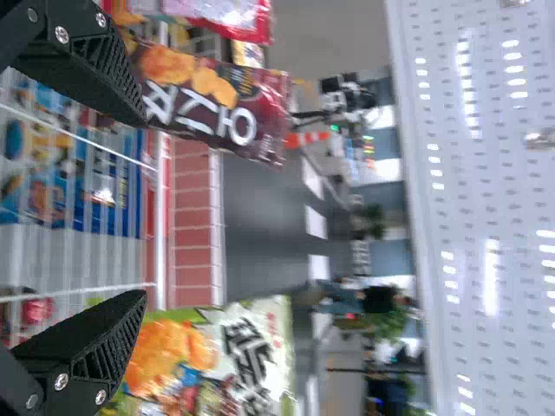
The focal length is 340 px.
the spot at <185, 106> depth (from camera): 41.3 centimetres
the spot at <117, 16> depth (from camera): 42.4 centimetres
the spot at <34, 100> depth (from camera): 46.4 centimetres
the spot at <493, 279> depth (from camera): 36.5 centimetres
